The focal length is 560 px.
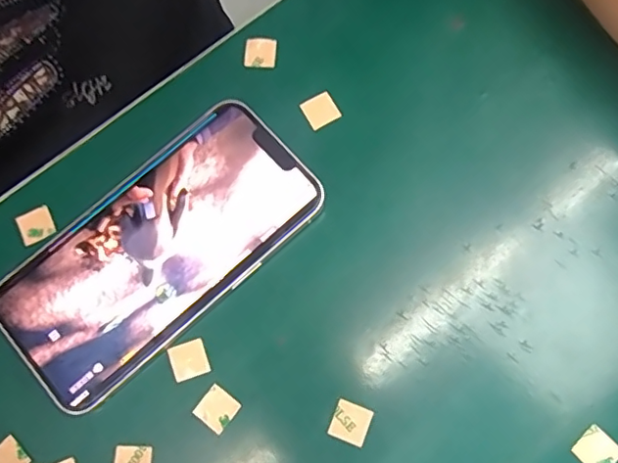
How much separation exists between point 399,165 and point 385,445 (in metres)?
0.125

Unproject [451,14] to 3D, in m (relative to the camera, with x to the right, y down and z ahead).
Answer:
(0.071, -0.109, 0.281)

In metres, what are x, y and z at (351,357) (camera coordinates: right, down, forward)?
(0.018, 0.055, 0.241)

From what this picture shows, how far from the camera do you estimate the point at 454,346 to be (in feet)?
0.789

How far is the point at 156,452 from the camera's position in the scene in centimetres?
23.5

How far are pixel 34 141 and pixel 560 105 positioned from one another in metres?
0.272

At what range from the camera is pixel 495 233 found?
0.824 feet

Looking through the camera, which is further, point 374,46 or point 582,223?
point 374,46

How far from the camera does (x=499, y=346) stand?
239 millimetres

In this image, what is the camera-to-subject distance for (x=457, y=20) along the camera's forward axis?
281mm

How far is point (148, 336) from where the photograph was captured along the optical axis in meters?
0.241

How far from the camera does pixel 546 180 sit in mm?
257

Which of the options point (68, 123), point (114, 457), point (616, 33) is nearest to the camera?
point (114, 457)

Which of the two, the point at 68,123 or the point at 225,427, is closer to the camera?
the point at 225,427

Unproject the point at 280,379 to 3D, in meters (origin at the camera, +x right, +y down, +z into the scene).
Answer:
(-0.012, 0.064, 0.240)

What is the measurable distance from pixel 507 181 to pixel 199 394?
16.9 centimetres

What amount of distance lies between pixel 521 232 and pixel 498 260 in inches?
0.68

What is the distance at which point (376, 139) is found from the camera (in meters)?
0.268

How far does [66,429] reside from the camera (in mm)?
239

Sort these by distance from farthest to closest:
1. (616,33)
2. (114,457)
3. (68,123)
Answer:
(68,123) > (616,33) > (114,457)

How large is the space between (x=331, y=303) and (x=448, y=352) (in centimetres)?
5.5

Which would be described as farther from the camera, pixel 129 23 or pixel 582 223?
pixel 129 23

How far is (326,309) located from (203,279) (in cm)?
5.6
